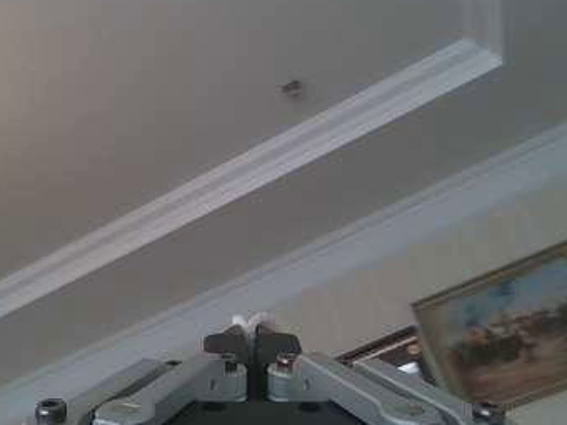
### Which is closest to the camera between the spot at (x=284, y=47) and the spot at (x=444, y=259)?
spot at (x=284, y=47)

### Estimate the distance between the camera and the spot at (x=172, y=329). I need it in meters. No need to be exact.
3.8

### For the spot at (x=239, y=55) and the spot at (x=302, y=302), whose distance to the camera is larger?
spot at (x=302, y=302)

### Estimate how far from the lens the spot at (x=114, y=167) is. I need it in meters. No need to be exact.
2.4

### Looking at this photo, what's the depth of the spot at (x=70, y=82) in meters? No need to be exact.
1.9

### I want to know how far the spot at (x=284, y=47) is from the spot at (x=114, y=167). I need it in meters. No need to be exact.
0.8

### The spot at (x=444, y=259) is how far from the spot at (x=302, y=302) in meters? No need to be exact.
0.8

